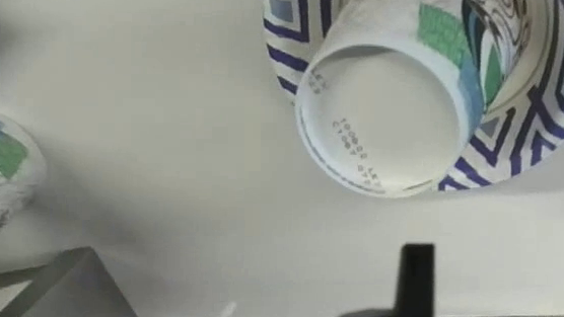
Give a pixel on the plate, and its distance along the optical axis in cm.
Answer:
(286, 9), 33.7 cm

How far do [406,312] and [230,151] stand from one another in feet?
1.033

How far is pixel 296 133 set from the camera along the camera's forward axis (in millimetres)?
414

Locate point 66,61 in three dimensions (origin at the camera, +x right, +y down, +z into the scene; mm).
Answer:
(-115, -52, 446)

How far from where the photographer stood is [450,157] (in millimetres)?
256

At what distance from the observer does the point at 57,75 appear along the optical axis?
17.87 inches

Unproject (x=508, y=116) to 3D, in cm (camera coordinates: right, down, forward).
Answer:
(10.8, -2.1, 34.8)

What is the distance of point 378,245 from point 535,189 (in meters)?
0.101

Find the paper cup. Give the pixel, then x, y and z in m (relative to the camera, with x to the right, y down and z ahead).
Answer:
[388,115], at (0.037, -0.015, 0.257)

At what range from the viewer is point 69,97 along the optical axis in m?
0.458

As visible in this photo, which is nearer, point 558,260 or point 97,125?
point 558,260

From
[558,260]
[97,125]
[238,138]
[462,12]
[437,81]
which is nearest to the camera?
[437,81]

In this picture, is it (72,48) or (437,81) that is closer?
(437,81)

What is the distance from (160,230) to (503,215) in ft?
0.712

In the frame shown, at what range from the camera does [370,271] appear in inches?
17.52

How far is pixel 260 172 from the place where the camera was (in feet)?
1.435

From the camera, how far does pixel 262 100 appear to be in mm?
412

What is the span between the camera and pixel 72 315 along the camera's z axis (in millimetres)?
495

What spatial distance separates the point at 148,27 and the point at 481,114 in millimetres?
213
